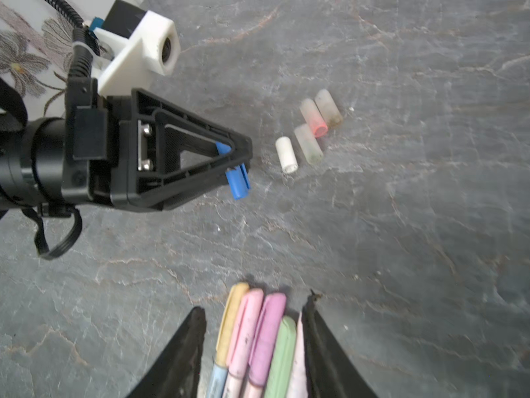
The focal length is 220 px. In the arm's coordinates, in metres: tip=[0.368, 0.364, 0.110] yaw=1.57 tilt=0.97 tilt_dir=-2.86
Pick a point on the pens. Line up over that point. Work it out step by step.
Pens: pixel (264, 327)
Going straight down, the gripper lands at: (292, 317)
Offset right in the picture ≈ -0.021 m
Offset up in the picture ≈ -0.006 m
Picture right, in the arm's axes = (cos(yaw), sin(yaw)) = (cos(1.57), sin(1.57)) = (0.001, 1.000)
Picture up, in the arm's axes = (-sin(yaw), cos(yaw)) = (-1.000, 0.001)
Move = offset right * picture right + offset up * picture up = -0.021 * (0.001, 1.000) + (-0.006) * (-1.000, 0.001) = (0.006, -0.021) m
Target = tip + move = (0.368, 0.364) + (0.006, -0.021) = (0.374, 0.343) m
Distance to move = sqrt(0.006^2 + (-0.021)^2) = 0.022 m
Already lined up (within 0.02 m)? 0.022 >= 0.02, so no
